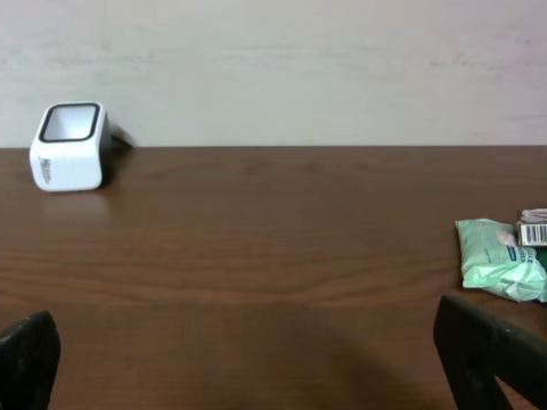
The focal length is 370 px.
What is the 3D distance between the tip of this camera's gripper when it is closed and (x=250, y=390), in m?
0.187

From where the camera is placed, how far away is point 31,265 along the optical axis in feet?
1.131

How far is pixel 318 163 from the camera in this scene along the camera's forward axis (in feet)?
1.862

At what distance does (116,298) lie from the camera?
1.040 ft

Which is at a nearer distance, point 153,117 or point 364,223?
point 364,223

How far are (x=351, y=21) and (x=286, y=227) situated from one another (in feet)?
0.975

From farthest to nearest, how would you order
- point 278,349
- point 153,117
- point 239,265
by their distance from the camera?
point 153,117 → point 239,265 → point 278,349

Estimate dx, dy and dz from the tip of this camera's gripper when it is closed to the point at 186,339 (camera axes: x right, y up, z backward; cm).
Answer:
(-5.9, -7.2, -19.2)

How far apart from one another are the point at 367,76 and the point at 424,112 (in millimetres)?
111

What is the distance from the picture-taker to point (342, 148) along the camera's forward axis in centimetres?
61.5

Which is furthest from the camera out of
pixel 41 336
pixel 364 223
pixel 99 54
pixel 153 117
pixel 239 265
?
pixel 153 117

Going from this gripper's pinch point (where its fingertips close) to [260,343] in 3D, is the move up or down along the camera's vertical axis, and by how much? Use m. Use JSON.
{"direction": "down", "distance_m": 0.073}

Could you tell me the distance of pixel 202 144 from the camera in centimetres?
58.0

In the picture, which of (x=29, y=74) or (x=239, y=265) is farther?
(x=29, y=74)

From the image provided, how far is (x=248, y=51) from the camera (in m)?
0.506

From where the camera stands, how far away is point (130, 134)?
0.563 m

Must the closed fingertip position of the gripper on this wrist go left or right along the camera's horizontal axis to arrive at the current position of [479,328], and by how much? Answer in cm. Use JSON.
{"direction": "right", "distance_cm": 5.2}

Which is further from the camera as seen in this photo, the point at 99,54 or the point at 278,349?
the point at 99,54

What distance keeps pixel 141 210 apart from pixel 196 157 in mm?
156

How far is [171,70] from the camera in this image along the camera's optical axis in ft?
1.680

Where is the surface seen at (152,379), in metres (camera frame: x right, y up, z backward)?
(-0.086, -0.125, -0.255)

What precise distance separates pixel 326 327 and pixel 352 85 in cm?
37.6

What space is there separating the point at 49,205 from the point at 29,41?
24.4 cm

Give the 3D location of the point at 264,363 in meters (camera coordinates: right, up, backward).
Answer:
(-0.007, -0.118, -0.274)

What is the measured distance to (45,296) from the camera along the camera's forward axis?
31.4 cm

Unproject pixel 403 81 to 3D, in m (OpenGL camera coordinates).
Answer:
(0.189, 0.181, -0.559)

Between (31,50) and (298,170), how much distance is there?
16.43 inches
